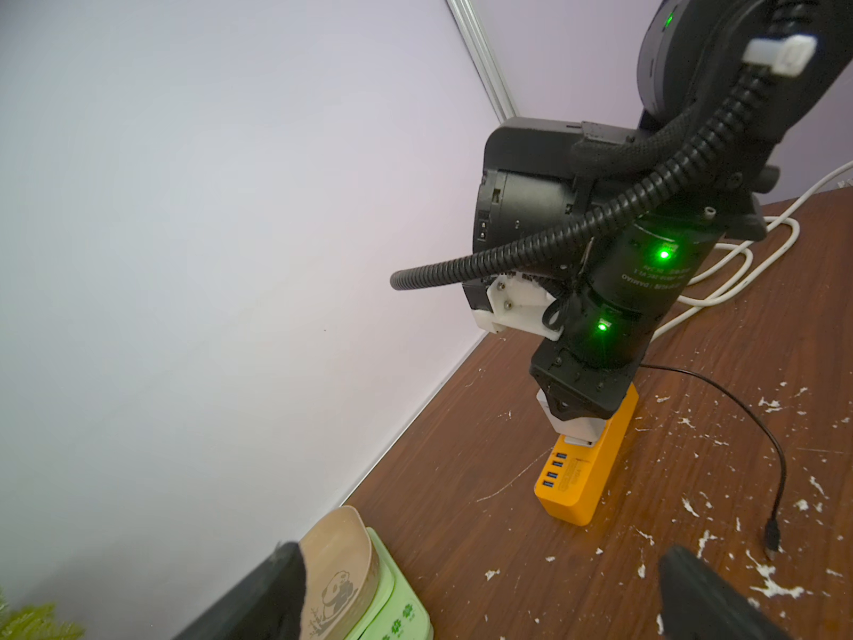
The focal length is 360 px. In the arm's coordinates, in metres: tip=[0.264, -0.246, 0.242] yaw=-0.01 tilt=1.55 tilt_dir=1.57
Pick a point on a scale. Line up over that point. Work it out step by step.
Scale: pixel (391, 604)
Going straight down, the gripper lands: below the picture
Offset right in the picture: about -0.213 m
Offset up in the picture: about 0.137 m
Picture right, in the arm's axes = (cos(yaw), sin(yaw)) = (cos(-0.01), sin(-0.01)) = (1.000, -0.010)
Picture up, in the arm's axes = (-sin(yaw), cos(yaw)) = (0.010, 1.000)
Move = offset right * picture right + offset up * picture up = -0.213 * (1.000, -0.010) + 0.137 * (0.010, 1.000) = (-0.212, 0.139) m
Goal = tip + move = (0.264, -0.246) + (-0.212, 0.139) = (0.052, -0.107) m
Distance to move = sqrt((-0.212)^2 + 0.139^2) = 0.254 m
Lined up to begin with (within 0.02 m)? 0.254 >= 0.02, so no
